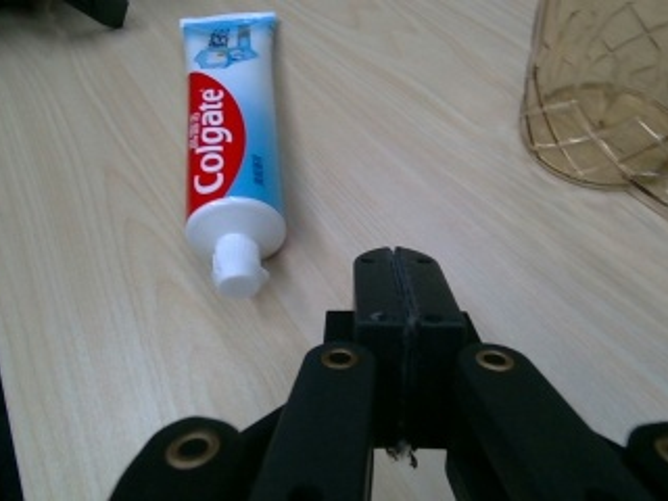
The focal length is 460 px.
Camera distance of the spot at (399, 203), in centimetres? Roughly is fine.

It's roughly 20 cm from the lens.

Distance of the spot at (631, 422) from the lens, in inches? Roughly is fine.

It's 5 in away.

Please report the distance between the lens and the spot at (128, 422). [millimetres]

Depth: 163 mm.

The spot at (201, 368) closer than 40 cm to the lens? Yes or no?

yes

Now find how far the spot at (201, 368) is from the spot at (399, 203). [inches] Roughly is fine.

Just about 4 in.

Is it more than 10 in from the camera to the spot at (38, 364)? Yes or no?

no

